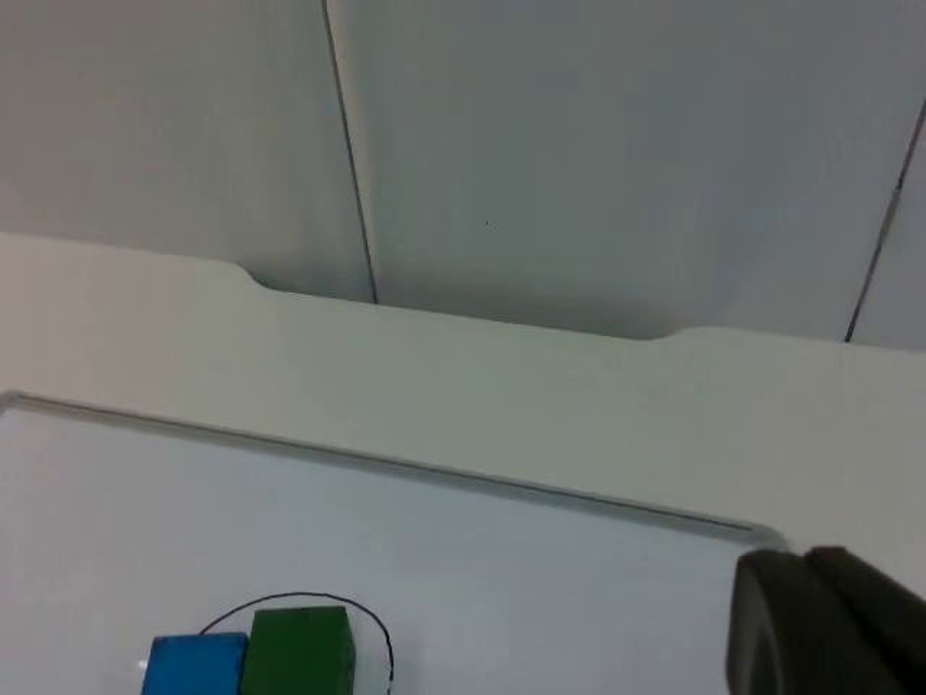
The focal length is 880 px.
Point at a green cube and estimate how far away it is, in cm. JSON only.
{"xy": [300, 647], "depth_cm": 46.0}
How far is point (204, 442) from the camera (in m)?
0.634
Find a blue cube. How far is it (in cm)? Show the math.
Pixel: (188, 665)
Endpoints: (148, 663), (242, 663)
Size in the image = 242 - 148 = 94 px
Actual size: about 4.8 cm
Distance from the camera = focal length * actual size / size in the image = 880 * 4.8 / 94 = 44.9 cm
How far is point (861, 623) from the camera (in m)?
0.097
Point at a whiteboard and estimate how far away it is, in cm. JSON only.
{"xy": [139, 529], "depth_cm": 58.2}
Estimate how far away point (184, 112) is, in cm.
68.4
